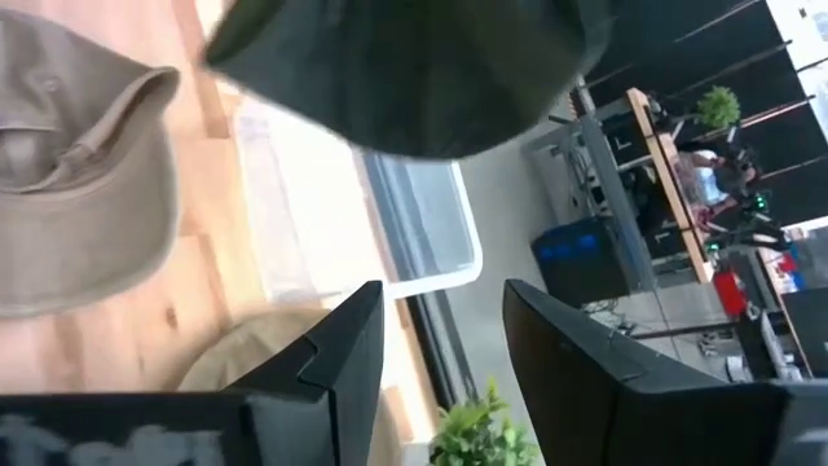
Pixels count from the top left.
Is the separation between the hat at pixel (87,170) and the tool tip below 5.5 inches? nope
